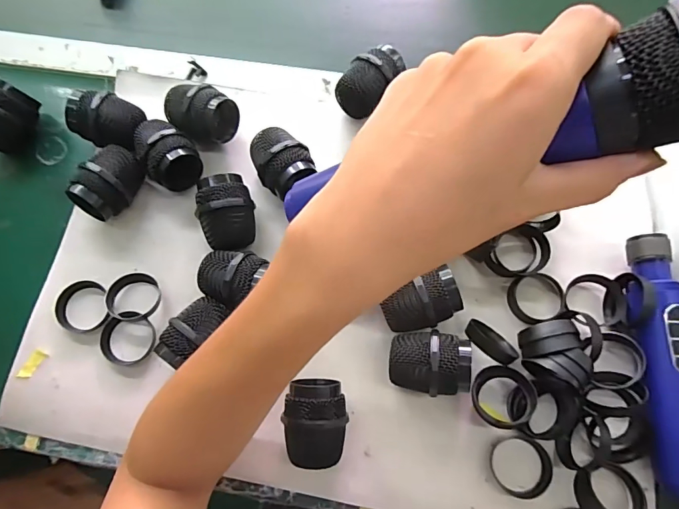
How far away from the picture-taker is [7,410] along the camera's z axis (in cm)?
33.6

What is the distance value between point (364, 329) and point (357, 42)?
11.71 inches

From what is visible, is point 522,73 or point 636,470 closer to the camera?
point 522,73

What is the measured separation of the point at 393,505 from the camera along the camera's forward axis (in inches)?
12.56

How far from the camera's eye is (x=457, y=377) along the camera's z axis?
30.8cm

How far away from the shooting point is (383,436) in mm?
335

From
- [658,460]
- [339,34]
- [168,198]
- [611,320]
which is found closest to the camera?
[658,460]

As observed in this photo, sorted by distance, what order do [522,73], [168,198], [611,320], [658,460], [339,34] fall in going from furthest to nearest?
[339,34], [168,198], [611,320], [658,460], [522,73]

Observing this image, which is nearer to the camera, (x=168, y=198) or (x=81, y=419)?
(x=81, y=419)

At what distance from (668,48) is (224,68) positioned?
384 millimetres

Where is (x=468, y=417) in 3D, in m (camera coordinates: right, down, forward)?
(0.101, 0.129, 0.335)

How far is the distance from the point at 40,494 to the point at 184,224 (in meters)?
0.795

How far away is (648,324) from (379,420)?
219mm

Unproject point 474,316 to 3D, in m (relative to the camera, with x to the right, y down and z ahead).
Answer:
(0.112, 0.052, 0.358)

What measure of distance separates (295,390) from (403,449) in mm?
101

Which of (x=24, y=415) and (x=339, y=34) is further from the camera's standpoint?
(x=339, y=34)

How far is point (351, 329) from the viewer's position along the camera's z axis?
357mm

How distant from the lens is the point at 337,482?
32.4 centimetres

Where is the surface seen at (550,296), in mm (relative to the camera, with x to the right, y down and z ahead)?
(176, 36, 363)

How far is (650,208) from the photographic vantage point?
386 mm

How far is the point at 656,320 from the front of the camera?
329 mm

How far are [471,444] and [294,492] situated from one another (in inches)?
5.63

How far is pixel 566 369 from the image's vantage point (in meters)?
0.310
